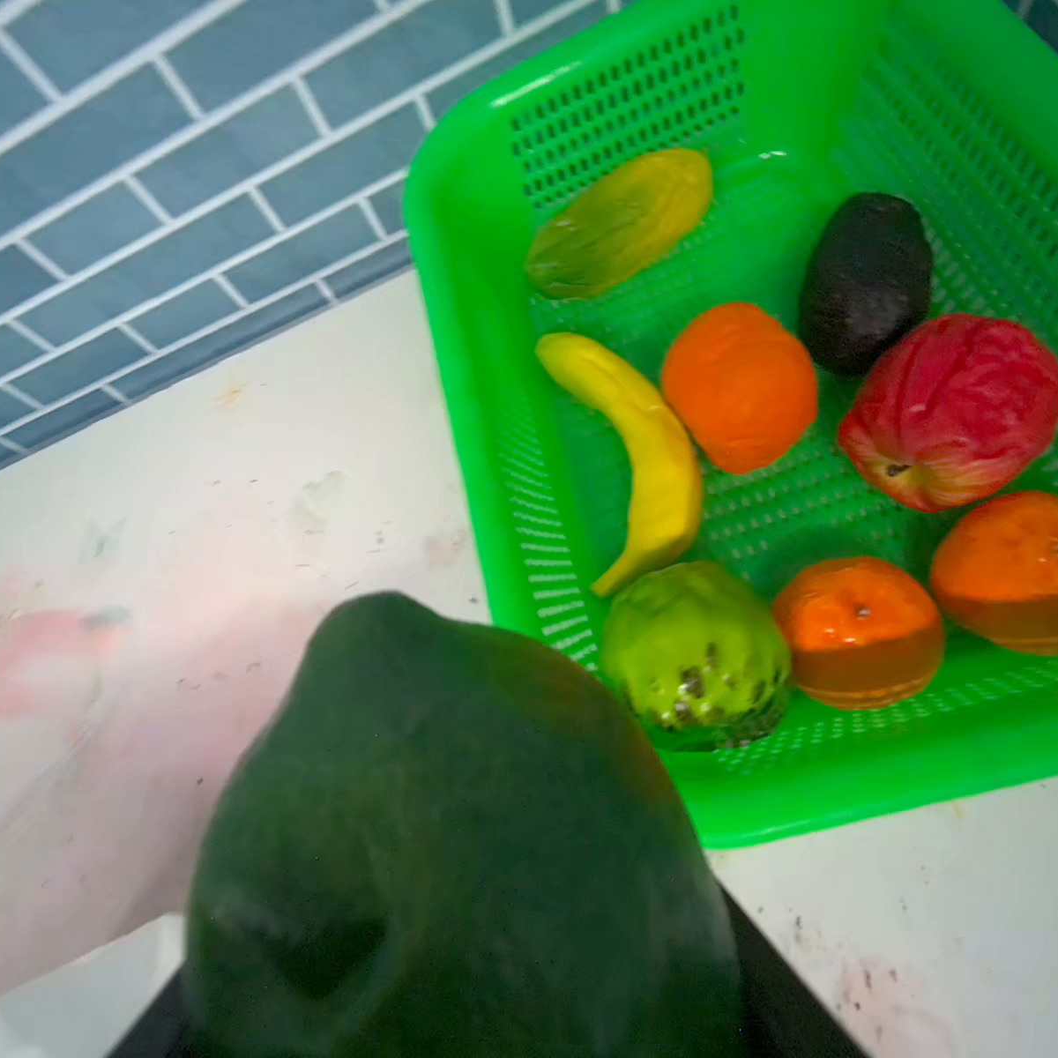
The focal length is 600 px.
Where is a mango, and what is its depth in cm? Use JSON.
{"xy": [618, 227], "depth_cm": 34.3}
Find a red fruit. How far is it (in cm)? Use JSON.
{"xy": [953, 412], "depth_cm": 23.3}
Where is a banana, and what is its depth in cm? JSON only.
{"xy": [644, 460], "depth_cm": 30.0}
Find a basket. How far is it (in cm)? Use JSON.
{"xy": [896, 778], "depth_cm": 17.8}
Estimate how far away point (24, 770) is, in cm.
41.8
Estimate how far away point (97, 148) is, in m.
0.37
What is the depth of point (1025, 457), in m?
0.23
